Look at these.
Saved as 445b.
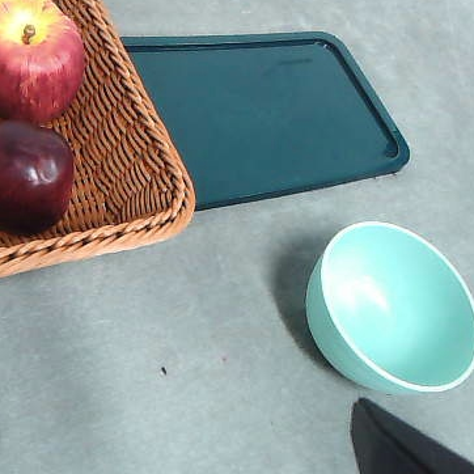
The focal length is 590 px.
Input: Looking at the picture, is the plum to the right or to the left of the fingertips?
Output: left
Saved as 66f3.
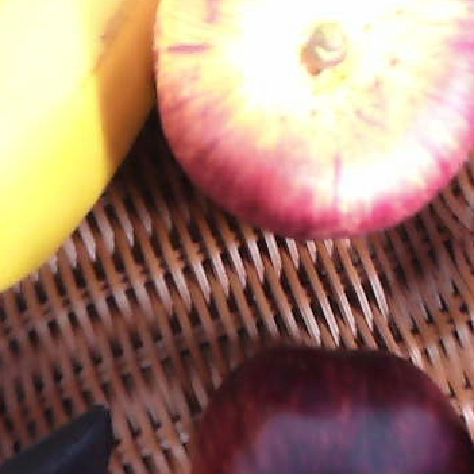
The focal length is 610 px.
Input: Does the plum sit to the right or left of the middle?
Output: right
